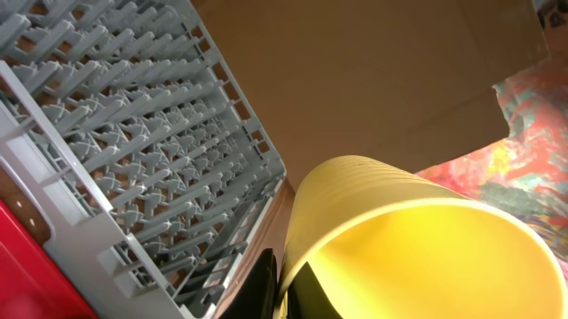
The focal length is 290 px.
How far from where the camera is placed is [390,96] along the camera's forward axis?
80.6 centimetres

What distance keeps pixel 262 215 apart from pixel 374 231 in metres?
0.40

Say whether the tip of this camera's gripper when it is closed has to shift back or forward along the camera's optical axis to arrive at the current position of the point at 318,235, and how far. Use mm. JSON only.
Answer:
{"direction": "back", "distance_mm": 24}

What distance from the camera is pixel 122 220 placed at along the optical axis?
382 millimetres

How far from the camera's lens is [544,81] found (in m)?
2.03

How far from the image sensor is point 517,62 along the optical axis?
2.391 ft

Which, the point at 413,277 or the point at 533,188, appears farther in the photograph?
the point at 533,188

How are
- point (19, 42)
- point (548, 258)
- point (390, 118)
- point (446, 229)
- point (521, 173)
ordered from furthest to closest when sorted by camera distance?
1. point (521, 173)
2. point (390, 118)
3. point (19, 42)
4. point (446, 229)
5. point (548, 258)

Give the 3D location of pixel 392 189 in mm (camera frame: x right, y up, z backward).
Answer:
(29, -8, -77)

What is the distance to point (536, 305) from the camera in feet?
0.30

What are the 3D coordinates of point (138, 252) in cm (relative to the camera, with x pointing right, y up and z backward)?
(-14.3, -9.1, -28.0)

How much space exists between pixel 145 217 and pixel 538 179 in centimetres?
286.9

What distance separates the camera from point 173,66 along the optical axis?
0.54 meters

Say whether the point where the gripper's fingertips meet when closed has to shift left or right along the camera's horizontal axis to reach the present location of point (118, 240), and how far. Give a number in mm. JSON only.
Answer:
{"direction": "left", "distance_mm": 161}

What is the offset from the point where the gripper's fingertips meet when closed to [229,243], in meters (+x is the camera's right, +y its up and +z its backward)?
(-0.089, -0.102, -0.375)

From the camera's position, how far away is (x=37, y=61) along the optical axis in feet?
1.18

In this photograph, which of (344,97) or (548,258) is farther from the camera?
(344,97)

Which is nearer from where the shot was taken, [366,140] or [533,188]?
[366,140]

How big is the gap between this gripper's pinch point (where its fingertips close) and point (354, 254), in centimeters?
6.1

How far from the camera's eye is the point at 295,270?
0.244 feet

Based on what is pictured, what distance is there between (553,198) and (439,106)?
2309 millimetres

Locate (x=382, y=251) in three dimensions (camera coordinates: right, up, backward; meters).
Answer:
(0.047, -0.044, -0.137)

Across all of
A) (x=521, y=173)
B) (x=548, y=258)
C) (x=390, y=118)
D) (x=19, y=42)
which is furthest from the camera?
(x=521, y=173)

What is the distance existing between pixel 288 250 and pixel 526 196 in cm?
297.2

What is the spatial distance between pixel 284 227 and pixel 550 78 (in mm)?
2380

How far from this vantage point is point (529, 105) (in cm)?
209.4

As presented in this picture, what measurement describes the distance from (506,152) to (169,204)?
103.33 inches
